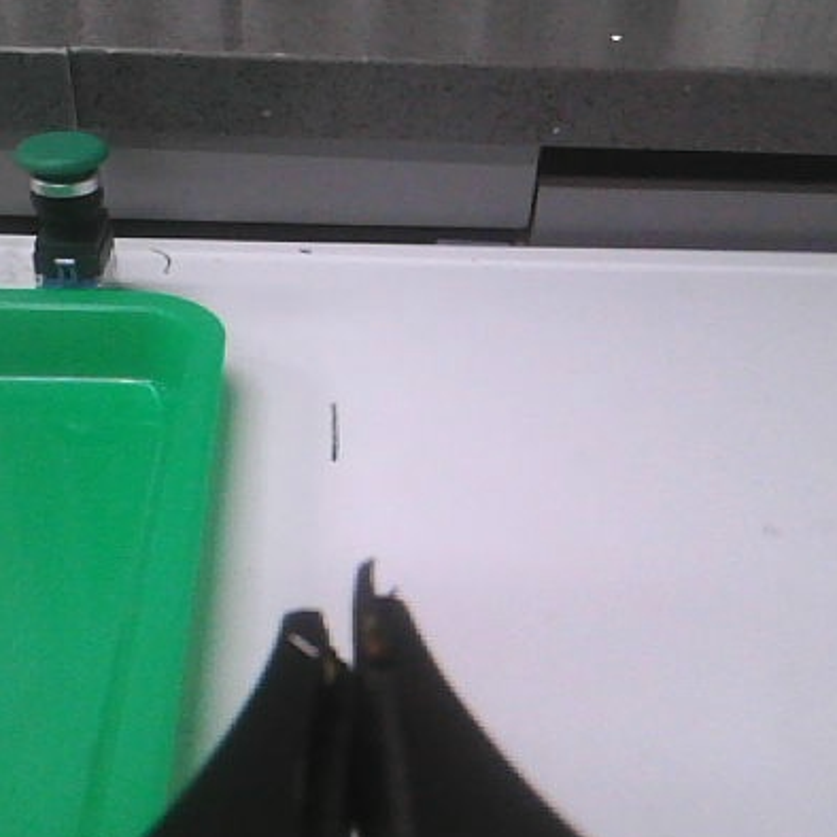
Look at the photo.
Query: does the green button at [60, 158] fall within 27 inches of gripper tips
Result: yes
